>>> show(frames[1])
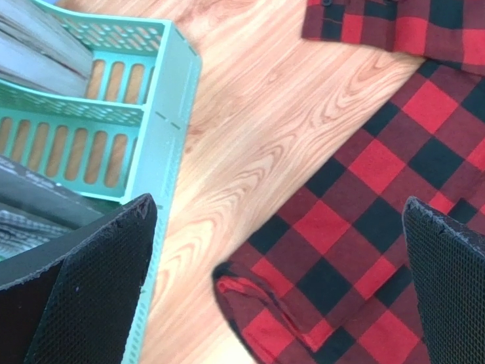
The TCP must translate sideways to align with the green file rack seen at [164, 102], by 0.106 m left.
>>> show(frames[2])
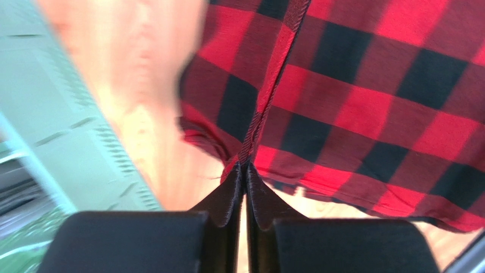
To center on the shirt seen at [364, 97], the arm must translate right.
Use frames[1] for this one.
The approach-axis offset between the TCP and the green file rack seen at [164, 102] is 0.204 m.
